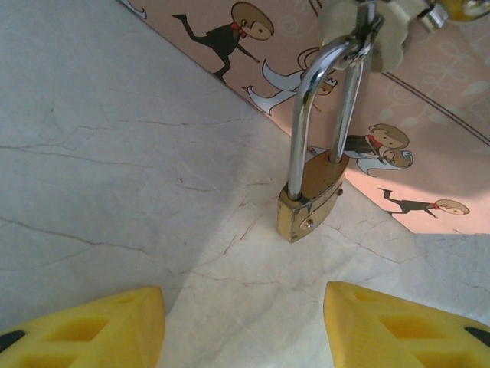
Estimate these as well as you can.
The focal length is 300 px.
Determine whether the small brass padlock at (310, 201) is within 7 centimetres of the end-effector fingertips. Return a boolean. true
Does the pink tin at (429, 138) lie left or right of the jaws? right
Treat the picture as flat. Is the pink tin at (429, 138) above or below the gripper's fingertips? above
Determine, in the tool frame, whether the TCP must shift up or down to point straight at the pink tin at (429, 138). up
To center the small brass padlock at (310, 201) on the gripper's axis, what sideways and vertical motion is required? right 22 millimetres, up 25 millimetres
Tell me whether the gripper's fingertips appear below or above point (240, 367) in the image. above
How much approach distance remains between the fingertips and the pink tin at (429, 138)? roughly 20 millimetres
